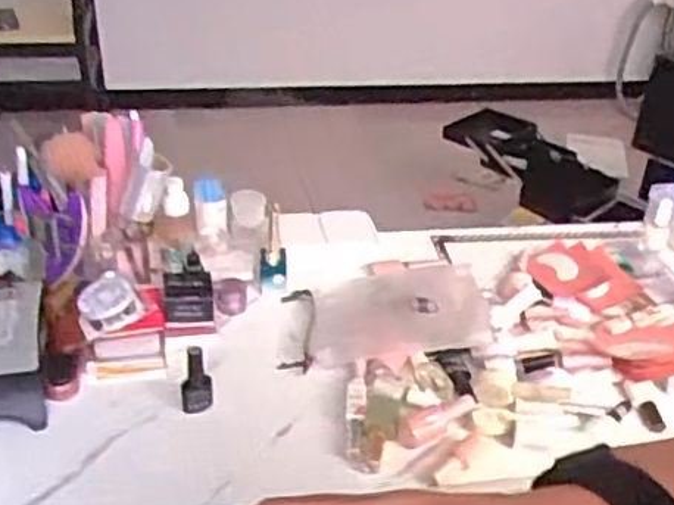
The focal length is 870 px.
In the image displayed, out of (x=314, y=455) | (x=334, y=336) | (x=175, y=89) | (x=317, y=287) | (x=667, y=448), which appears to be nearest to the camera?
(x=667, y=448)

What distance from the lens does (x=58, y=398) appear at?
84.6 cm

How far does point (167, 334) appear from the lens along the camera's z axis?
0.907 m

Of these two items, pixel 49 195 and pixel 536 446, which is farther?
pixel 49 195

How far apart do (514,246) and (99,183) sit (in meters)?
0.518

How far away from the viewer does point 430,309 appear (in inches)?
36.15

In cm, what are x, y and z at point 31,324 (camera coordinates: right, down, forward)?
(-29.5, 7.0, 86.3)

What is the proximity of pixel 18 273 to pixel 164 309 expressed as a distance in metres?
0.189

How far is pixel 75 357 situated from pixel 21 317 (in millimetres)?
64

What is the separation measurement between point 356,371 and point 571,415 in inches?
8.64

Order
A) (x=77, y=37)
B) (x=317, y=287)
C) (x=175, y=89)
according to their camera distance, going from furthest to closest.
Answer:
(x=175, y=89)
(x=77, y=37)
(x=317, y=287)

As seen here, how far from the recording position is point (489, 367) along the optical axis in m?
0.880

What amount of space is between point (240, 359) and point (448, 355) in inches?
8.45

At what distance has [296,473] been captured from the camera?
0.787 meters

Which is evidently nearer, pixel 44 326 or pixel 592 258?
pixel 44 326

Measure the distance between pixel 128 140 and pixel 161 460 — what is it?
0.343 meters

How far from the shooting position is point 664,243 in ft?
3.565

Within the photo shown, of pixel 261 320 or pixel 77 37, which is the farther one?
pixel 77 37

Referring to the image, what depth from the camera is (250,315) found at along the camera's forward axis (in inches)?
38.24

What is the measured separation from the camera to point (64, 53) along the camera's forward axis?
8.036 feet

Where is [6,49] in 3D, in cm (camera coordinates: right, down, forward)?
(-85.3, -52.5, 232.8)

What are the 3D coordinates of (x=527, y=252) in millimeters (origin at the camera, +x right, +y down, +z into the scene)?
(241, 0, 1084)

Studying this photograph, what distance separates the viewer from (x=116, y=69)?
264.6cm
